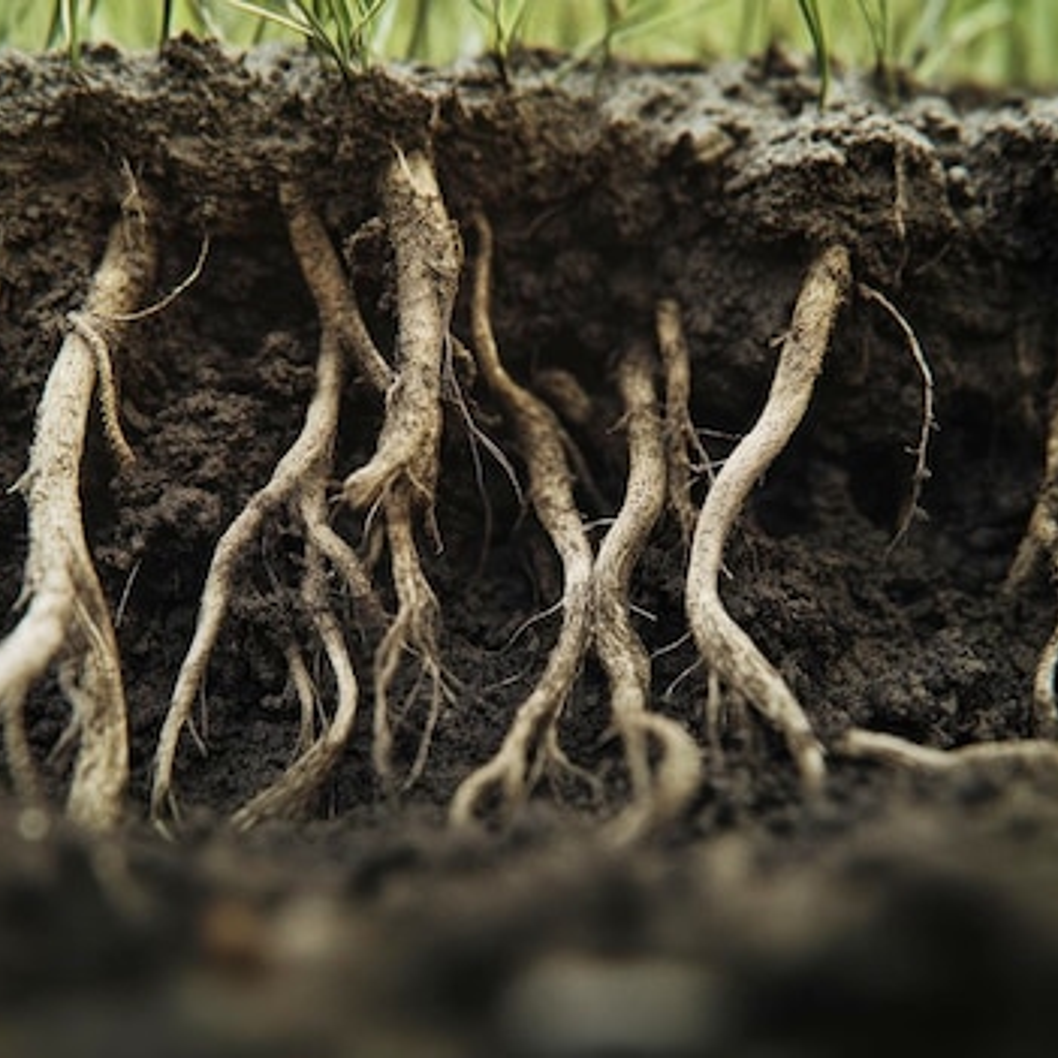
If you measured the thick root at (411,444) with a tape, what would you get along its longest side? (Unit: millimeters)
=> 132
Checking: how far is the branching root at (321,550) from my camera right now? (Unit: millimeters)
=> 265
